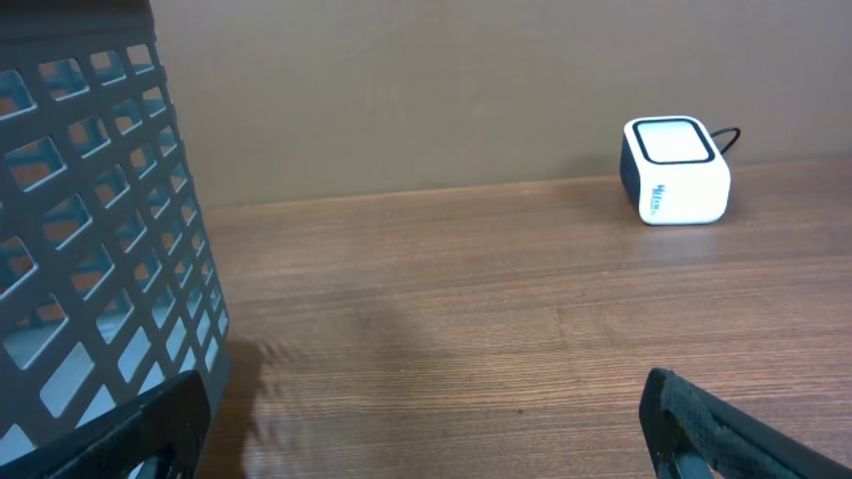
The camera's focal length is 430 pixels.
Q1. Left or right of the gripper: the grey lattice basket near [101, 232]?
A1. left

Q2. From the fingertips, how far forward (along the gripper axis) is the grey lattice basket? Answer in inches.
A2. about 3.6 inches

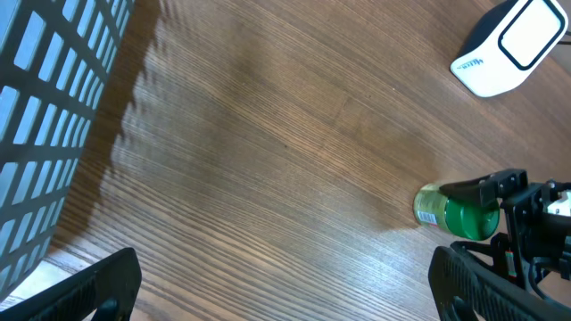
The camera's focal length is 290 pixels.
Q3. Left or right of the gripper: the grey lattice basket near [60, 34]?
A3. left

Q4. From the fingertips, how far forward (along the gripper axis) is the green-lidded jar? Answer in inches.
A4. about 8.0 inches

